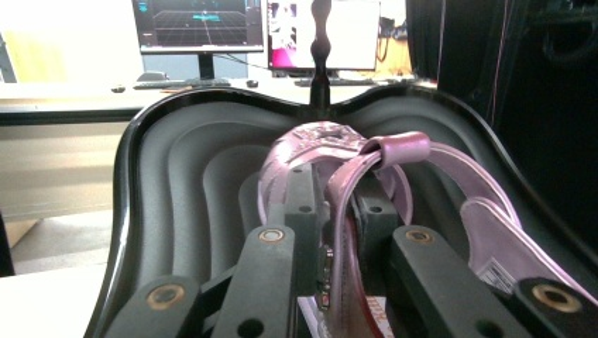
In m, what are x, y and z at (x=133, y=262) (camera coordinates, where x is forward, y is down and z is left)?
(0.151, 0.046, 0.083)

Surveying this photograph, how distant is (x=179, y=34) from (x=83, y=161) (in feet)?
2.507

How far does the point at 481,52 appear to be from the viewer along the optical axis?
4.361 feet

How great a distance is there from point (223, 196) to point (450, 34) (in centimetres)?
162.0

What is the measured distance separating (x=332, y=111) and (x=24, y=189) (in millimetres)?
1470

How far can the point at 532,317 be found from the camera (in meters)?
0.052

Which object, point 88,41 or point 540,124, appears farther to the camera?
point 88,41

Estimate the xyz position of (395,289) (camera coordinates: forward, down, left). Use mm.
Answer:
(73, 29, -23)

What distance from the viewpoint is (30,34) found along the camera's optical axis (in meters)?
2.826

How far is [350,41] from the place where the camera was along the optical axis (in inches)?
65.18

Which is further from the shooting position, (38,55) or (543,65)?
(38,55)

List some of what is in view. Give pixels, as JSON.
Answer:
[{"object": "lilac sandal", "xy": [367, 175]}]

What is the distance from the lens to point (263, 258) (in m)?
0.064

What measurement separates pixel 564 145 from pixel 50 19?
382.4 cm

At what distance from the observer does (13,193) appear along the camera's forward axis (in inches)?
47.23

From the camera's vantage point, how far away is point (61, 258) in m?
1.377

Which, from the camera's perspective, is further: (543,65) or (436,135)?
(543,65)

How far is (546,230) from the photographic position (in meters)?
0.191
